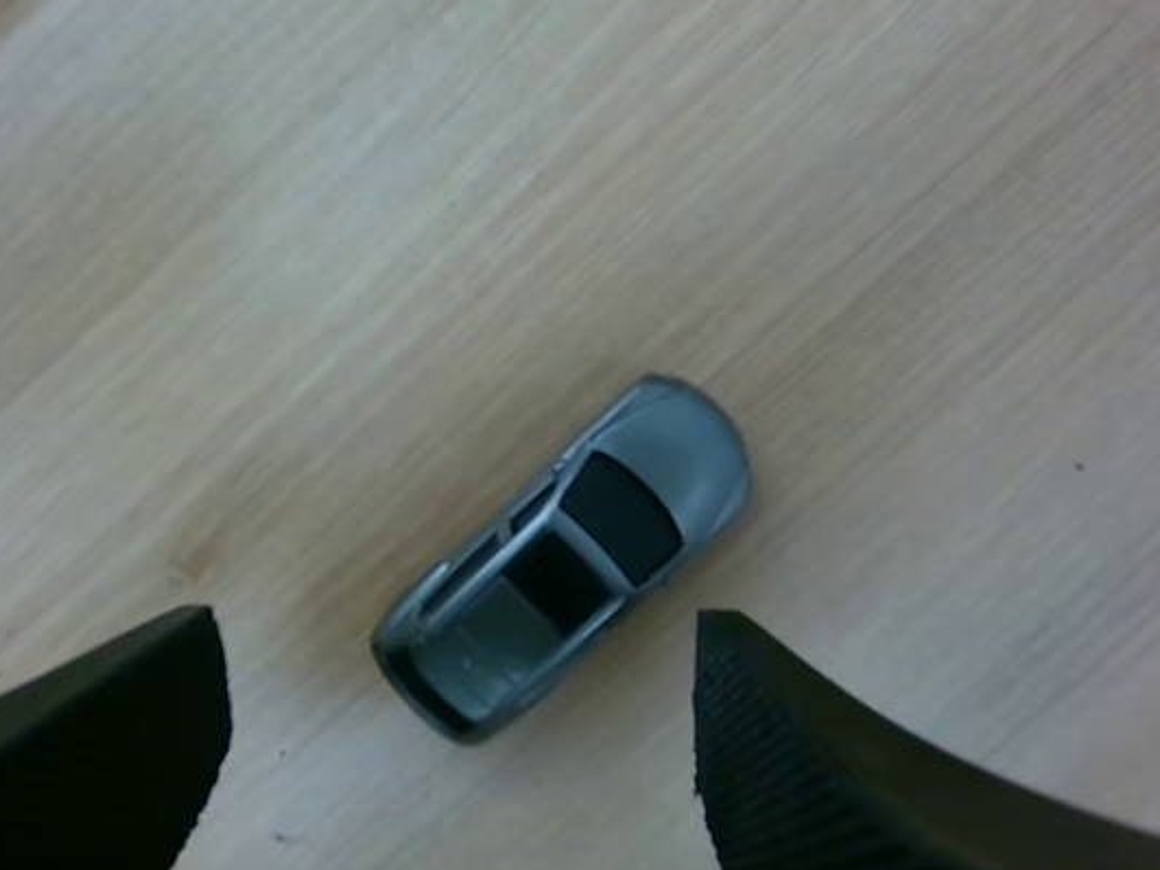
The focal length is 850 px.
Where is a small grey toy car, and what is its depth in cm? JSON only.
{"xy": [566, 551], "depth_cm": 12.3}
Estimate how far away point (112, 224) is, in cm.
14.5
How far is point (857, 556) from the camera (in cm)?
14.4
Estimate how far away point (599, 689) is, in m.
0.145
